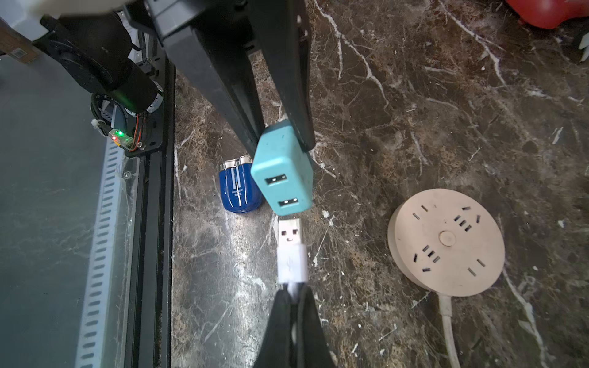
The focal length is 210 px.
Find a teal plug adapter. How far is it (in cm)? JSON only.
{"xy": [281, 166], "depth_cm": 10.7}
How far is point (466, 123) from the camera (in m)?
0.27
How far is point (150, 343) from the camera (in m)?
0.26
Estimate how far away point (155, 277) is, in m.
0.28
